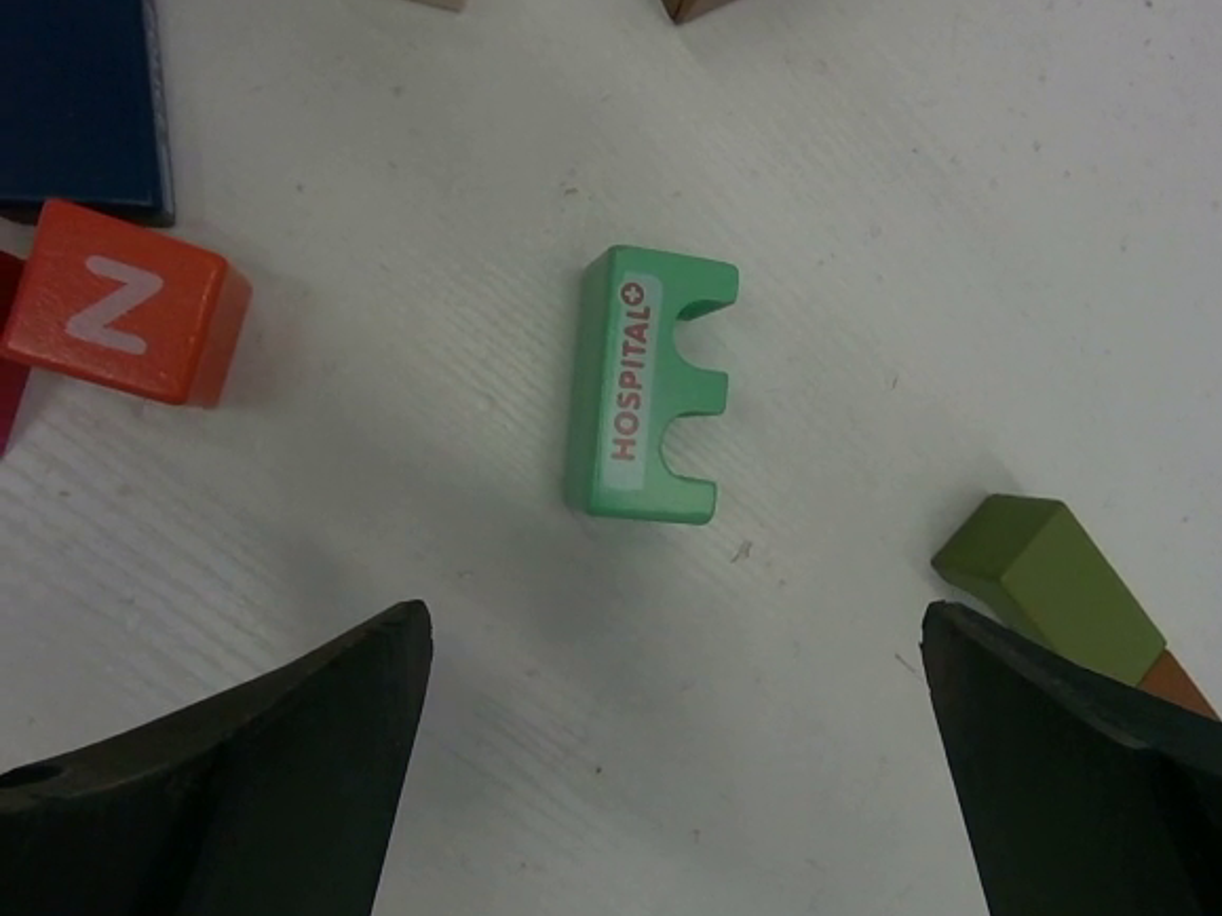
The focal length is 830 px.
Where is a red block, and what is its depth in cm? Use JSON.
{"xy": [129, 309], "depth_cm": 14.5}
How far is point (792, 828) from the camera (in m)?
0.23
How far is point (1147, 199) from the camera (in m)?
0.25
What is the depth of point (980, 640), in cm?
12.2
